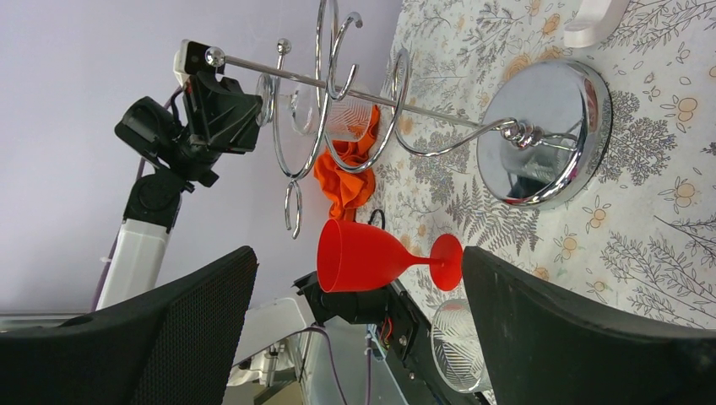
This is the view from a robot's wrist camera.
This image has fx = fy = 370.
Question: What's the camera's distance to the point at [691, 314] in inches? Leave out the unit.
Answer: 9.3

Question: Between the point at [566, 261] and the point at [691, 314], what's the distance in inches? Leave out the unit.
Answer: 3.7

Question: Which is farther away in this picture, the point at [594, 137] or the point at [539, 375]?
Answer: point at [594, 137]

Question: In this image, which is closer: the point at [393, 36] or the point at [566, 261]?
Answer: point at [566, 261]

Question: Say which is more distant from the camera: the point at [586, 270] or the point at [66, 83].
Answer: point at [66, 83]

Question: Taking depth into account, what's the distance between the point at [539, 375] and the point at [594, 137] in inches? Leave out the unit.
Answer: 10.9

